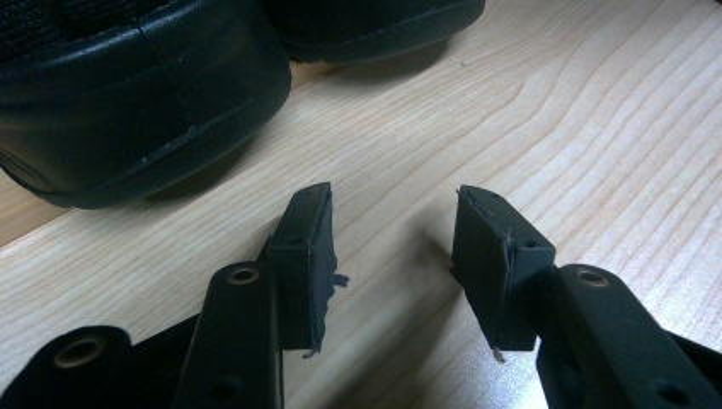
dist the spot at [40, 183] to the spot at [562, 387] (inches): 4.7
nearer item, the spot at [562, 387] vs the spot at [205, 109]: spot at [562, 387]
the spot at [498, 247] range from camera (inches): 2.8
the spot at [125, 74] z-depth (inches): 2.8
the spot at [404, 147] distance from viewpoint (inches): 5.0
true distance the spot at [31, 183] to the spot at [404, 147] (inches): 4.1
